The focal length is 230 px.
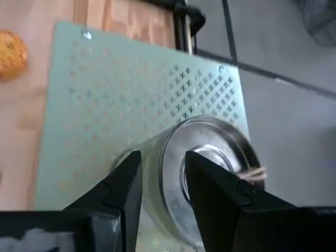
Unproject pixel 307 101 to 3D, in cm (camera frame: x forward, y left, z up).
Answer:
(233.0, -135.1, 23.6)

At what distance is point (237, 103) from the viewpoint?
29.3 cm

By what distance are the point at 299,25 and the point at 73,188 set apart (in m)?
3.25

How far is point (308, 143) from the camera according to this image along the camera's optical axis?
2132mm

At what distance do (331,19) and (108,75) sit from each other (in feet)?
10.86

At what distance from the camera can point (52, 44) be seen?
196 millimetres

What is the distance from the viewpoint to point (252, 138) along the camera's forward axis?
179.0cm

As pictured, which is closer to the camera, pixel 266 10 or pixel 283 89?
pixel 283 89

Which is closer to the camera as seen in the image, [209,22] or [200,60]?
[200,60]

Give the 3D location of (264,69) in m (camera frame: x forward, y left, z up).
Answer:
(2.134, -0.870, 0.517)

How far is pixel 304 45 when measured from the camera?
264.5 centimetres

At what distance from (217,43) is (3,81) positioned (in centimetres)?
184.0

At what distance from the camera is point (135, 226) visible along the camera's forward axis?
0.258 feet

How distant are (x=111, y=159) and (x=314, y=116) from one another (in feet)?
8.40

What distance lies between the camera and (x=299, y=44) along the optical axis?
8.524 ft

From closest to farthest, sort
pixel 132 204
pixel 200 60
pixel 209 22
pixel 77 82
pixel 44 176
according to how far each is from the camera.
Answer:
1. pixel 132 204
2. pixel 44 176
3. pixel 77 82
4. pixel 200 60
5. pixel 209 22

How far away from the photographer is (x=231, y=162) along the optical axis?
152 millimetres
